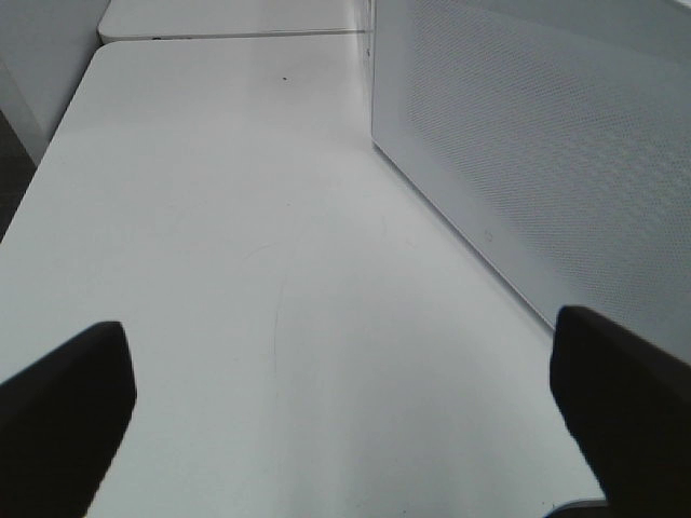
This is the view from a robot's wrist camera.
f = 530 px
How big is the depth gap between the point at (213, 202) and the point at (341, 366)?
0.114 metres
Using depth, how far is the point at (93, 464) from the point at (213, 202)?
0.413 metres
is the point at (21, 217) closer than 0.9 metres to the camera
yes
